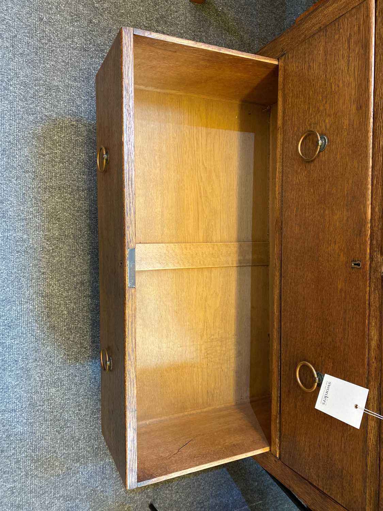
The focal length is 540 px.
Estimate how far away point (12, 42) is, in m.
1.038
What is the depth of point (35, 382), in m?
1.070
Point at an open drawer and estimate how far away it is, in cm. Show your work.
Pixel: (185, 253)
Opposite edges: (185, 42), (185, 471)
Apparent size = 471 - 42 = 429 px
Actual size ≈ 89.8 cm
Depth = focal length · actual size / apparent size = 540 · 89.8 / 429 = 113.0 cm
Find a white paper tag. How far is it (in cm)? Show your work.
Pixel: (342, 400)
Opposite edges: (321, 385), (362, 415)
Apparent size = √((362 - 321)² + (415 - 385)²) = 51 px
Actual size ≈ 8.1 cm
Depth = focal length · actual size / apparent size = 540 · 8.1 / 51 = 85.8 cm
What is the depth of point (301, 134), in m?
0.948
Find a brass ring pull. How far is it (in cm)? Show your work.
Pixel: (319, 146)
Opposite edges: (300, 156), (324, 135)
Apparent size = √((324 - 300)² + (156 - 135)²) = 32 px
Actual size ≈ 5.4 cm
Depth = focal length · actual size / apparent size = 540 · 5.4 / 32 = 91.1 cm
